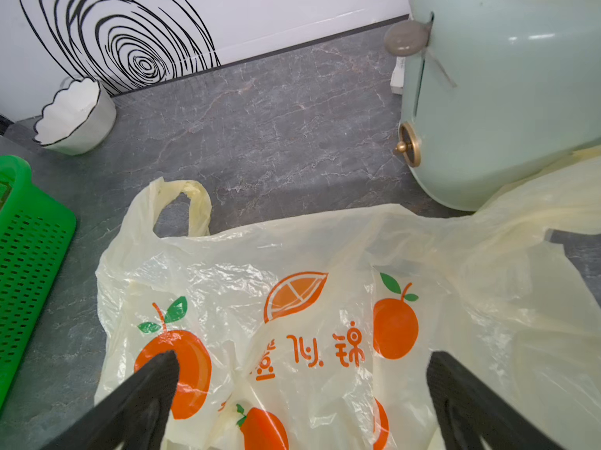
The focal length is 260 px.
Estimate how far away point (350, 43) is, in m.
0.38
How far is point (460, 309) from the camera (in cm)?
22.0
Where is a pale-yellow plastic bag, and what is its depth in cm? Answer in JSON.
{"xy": [434, 295], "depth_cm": 22.3}
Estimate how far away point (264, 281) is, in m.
0.20
